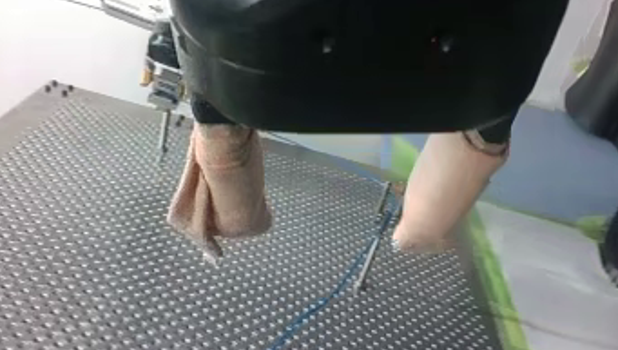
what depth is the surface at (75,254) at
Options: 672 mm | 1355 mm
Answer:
672 mm
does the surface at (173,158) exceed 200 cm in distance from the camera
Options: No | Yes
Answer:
No
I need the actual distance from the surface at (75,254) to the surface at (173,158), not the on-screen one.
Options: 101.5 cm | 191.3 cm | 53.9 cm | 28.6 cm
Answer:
28.6 cm
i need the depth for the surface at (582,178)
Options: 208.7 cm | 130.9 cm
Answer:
130.9 cm
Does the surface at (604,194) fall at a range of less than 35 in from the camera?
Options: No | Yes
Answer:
No
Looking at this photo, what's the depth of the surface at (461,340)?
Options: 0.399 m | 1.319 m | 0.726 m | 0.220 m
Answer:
0.726 m
